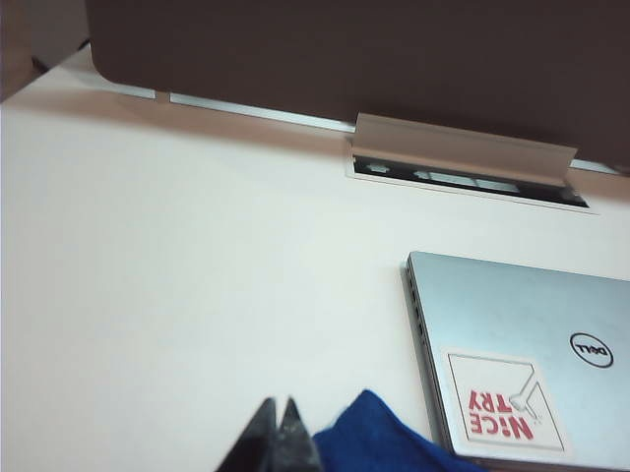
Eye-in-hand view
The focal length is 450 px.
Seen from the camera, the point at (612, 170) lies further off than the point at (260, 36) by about 177 millimeters.
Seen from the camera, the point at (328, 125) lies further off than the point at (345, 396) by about 407 millimeters.
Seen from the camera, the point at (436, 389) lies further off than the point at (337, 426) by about 52 millimeters.
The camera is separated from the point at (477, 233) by 585 millimeters.
